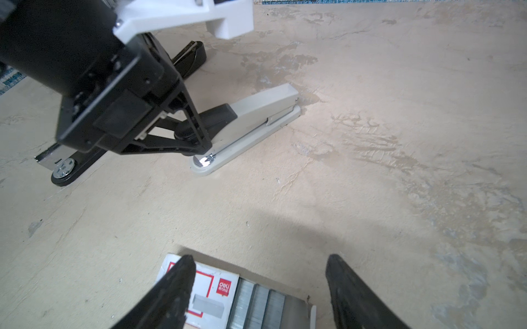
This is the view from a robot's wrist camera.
Align with the tray near x=302, y=311: left or right? Format: JSON
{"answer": "right"}
In this image, how far are the gripper's fingertips from the grey stapler near x=257, y=113 in m? Format: JSON
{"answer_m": 0.150}
If the end effector travels 0.03 m straight along where it's pointed, does it stop short of the tray near x=302, y=311? Format: JSON
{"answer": false}
Quick sanity check: is the staples near x=257, y=304 closer than 0.05 m to the end effector tips? Format: JSON
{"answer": false}
